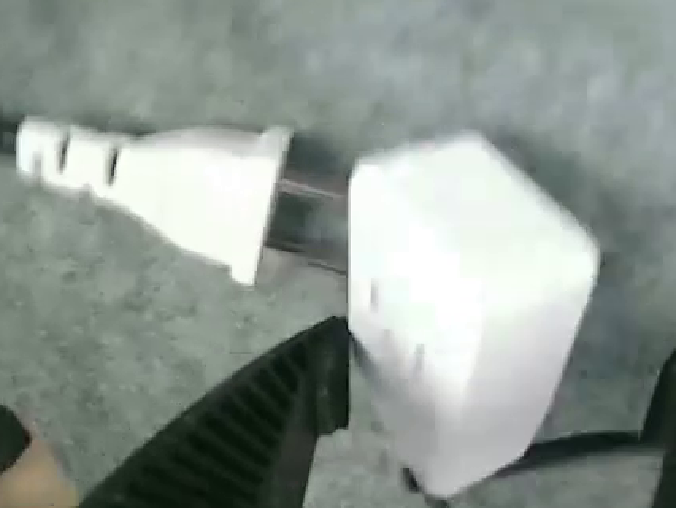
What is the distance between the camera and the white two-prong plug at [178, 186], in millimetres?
The depth of the white two-prong plug at [178, 186] is 110 millimetres.
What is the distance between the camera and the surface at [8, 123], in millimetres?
The depth of the surface at [8, 123] is 120 millimetres.
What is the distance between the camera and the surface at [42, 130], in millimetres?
The depth of the surface at [42, 130] is 116 millimetres.
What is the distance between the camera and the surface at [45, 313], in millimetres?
The depth of the surface at [45, 313] is 142 millimetres.
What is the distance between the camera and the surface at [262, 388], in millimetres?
The depth of the surface at [262, 388] is 107 millimetres.
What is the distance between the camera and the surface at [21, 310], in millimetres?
The depth of the surface at [21, 310] is 143 millimetres.
